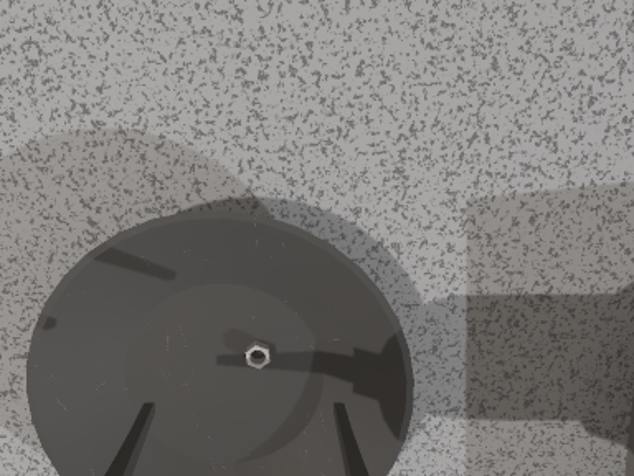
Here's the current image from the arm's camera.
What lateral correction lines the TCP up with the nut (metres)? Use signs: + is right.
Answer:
0.004
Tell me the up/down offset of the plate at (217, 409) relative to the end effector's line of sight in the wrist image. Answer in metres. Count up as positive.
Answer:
-0.025
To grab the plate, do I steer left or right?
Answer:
left
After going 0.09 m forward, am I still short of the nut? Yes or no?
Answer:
no
